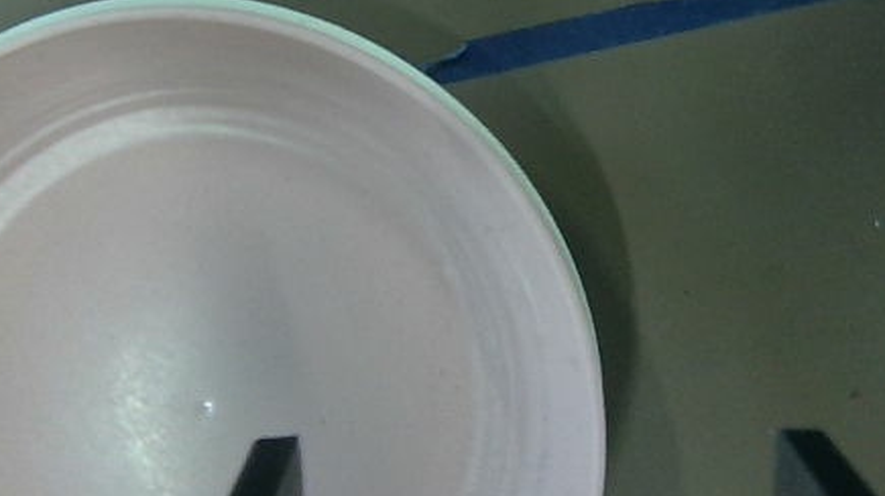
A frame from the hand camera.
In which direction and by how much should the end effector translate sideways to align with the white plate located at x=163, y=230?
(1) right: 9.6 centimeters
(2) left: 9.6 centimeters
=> 2
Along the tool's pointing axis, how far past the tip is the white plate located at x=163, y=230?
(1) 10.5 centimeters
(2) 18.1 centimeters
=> 1
